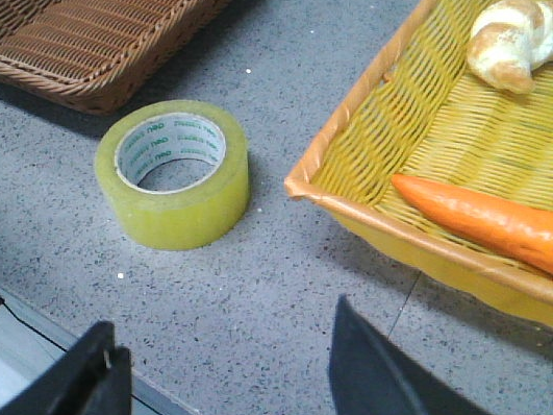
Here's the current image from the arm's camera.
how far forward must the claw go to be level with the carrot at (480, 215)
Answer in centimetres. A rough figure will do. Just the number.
19
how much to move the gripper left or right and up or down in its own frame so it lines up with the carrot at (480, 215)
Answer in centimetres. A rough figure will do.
right by 15; down by 4
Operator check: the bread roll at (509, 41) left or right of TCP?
right
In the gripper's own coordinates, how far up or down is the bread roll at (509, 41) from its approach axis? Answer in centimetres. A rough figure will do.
up by 6
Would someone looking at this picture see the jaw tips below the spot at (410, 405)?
no
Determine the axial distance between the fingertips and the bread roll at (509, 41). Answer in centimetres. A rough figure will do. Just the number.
32
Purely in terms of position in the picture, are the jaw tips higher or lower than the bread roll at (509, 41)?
lower
